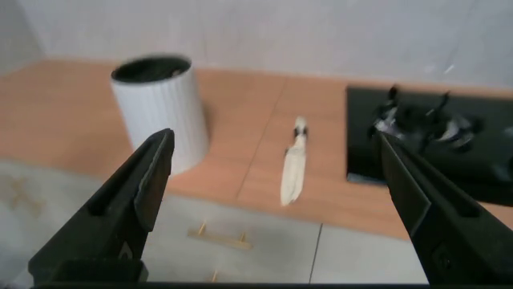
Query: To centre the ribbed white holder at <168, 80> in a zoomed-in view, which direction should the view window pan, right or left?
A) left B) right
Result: A)
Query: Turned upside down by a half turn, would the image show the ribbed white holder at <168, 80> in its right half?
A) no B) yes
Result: B)
